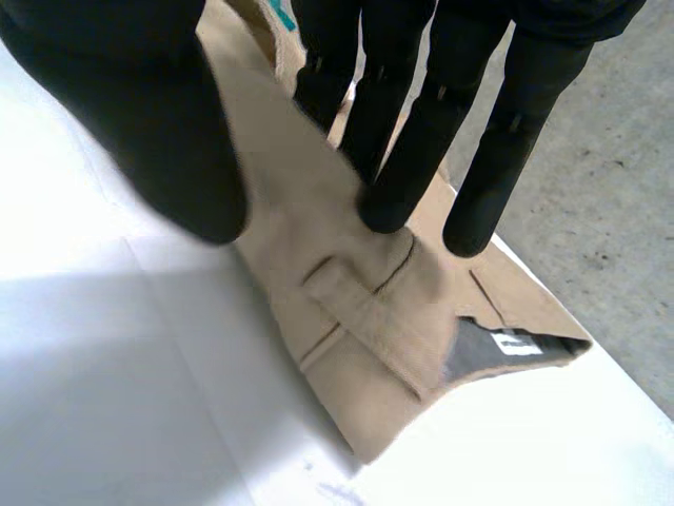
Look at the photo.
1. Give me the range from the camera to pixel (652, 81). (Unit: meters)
0.489 m
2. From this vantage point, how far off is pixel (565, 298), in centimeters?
54.9 cm
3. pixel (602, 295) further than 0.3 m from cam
yes
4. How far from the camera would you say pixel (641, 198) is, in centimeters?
49.9 cm
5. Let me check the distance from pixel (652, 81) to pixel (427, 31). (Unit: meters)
0.320 m
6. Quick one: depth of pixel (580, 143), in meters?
0.534 m
